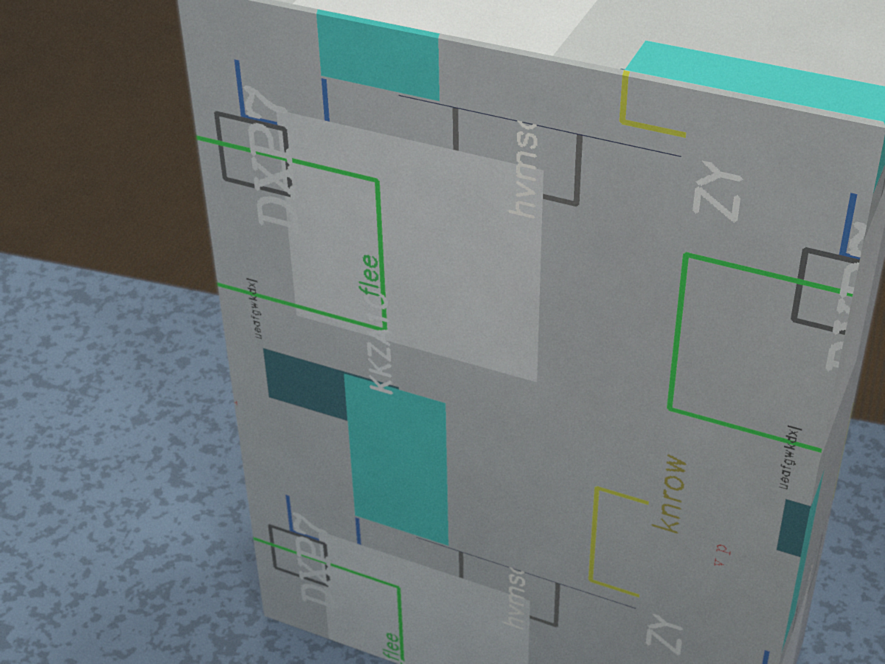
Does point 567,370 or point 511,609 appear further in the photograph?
point 511,609

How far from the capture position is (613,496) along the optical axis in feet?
1.239

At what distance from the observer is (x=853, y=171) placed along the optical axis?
11.59 inches

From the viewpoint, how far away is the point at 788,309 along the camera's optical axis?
32.1cm

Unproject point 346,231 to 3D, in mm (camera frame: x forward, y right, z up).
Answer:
(362, -23, 25)

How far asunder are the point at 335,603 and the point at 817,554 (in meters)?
0.145

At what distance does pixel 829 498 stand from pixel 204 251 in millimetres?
1581

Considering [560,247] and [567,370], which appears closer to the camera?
[560,247]

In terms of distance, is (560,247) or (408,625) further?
(408,625)

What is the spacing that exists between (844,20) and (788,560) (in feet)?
0.432

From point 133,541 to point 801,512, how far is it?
245 millimetres

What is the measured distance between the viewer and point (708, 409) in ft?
1.139

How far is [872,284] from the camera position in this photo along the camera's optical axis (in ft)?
1.171

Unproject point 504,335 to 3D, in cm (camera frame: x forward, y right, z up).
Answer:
(36.1, 1.5, -0.1)

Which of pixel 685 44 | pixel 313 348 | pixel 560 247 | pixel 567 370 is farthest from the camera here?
pixel 313 348

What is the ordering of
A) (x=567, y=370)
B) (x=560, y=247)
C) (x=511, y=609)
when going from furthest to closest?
(x=511, y=609)
(x=567, y=370)
(x=560, y=247)

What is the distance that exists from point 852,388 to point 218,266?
16.8cm

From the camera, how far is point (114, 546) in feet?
1.652

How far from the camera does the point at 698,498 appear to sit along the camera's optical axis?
1.199 feet

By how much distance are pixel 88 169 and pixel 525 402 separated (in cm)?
180.7

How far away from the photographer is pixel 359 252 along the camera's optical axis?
364 mm

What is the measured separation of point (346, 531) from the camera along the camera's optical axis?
1.421 ft

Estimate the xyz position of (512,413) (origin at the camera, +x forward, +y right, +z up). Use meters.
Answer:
(0.375, 0.018, -0.021)
